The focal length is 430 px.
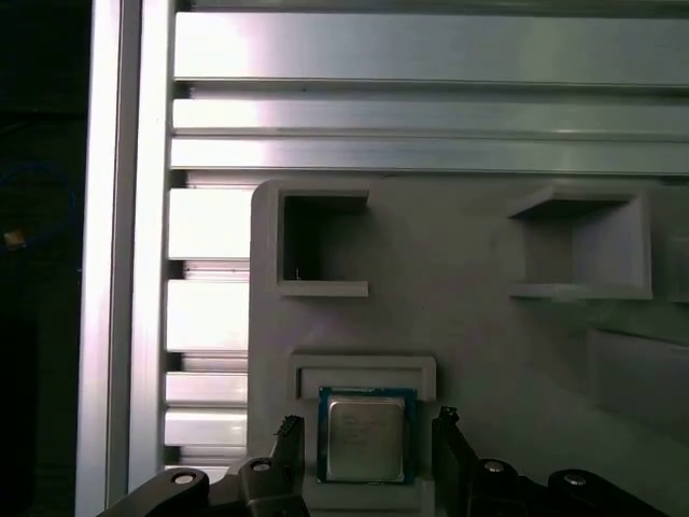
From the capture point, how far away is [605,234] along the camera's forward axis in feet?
0.511

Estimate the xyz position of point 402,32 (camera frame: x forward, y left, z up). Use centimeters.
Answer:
(19.1, -2.7, 10.4)

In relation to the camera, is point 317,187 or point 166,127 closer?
point 317,187

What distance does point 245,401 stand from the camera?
0.184m

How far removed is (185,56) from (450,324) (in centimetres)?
16.7

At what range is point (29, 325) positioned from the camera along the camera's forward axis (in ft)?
3.436

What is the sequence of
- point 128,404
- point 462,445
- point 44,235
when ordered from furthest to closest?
point 44,235 > point 128,404 > point 462,445

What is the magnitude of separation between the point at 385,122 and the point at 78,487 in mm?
209

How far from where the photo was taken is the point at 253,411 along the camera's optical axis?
177mm

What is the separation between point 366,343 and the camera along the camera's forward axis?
17.8cm

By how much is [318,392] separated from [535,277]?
0.334 feet

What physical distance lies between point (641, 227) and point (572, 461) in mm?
101

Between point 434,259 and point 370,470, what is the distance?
87mm

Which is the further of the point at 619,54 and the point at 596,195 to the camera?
the point at 619,54

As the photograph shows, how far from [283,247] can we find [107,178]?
0.332 ft

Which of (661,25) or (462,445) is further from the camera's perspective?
(661,25)

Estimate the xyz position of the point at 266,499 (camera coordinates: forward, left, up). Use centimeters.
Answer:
(9.5, 1.7, -5.3)

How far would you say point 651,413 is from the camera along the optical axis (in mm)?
144

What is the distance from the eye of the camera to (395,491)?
165mm

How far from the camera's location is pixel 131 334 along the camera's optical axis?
18.6 cm

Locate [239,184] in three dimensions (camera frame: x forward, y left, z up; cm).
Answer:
(19.0, 4.6, 3.6)

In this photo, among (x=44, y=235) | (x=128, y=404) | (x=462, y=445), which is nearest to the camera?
(x=462, y=445)

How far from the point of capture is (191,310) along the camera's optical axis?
0.612ft
